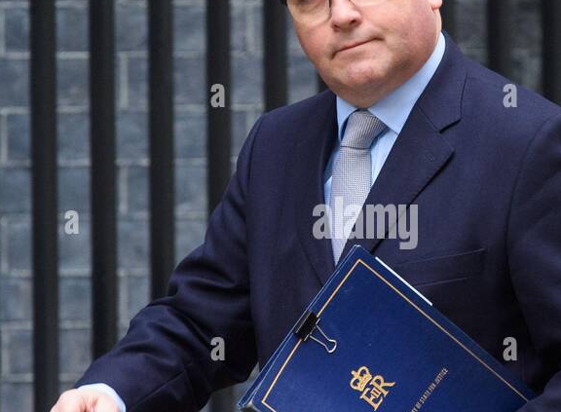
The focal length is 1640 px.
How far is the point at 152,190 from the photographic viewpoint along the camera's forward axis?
4.53m

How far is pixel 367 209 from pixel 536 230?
0.27m

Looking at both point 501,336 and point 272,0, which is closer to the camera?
point 501,336

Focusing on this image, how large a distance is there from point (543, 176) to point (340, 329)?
0.38 metres

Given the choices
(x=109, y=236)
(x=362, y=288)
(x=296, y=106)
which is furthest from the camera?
(x=109, y=236)

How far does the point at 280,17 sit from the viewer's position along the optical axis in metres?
4.53

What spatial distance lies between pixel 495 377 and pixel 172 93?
2.22m

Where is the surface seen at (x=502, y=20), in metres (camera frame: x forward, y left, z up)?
(4.56, -0.62, 0.51)

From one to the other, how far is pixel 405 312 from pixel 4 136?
10.1 feet

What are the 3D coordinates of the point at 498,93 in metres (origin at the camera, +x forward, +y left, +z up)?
(2.62, -0.35, 0.18)

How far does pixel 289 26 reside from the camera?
5372mm

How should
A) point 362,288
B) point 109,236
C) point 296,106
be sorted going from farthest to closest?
point 109,236
point 296,106
point 362,288

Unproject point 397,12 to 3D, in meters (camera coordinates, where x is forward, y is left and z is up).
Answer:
(2.53, -0.18, 0.30)

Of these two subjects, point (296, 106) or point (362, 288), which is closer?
point (362, 288)

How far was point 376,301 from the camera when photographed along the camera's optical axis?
2412 millimetres

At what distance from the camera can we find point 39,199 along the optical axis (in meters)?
4.47

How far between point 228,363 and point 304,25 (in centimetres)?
63

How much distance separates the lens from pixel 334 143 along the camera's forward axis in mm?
2733

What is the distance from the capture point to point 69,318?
525 cm

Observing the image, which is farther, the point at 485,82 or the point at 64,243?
the point at 64,243

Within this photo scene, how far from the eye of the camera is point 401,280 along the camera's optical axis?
7.93 feet

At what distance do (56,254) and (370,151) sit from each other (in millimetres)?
1966

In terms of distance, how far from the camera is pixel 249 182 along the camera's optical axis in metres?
2.82
